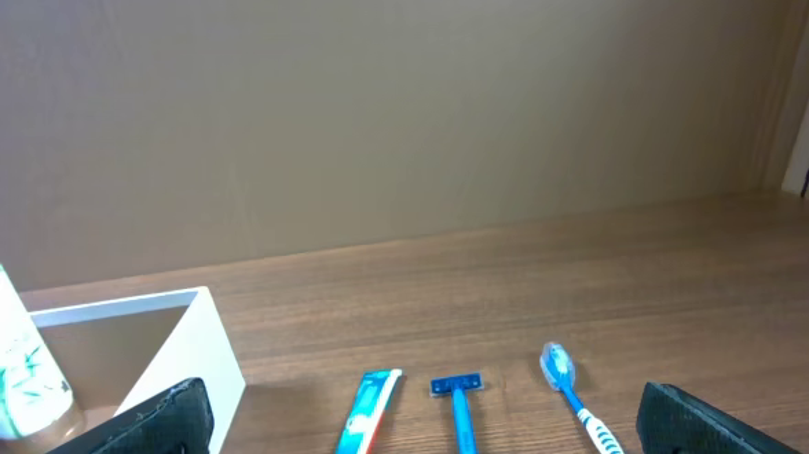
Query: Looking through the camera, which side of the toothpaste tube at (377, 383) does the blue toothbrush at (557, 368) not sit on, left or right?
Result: Left.
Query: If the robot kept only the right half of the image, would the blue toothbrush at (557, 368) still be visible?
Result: Yes.
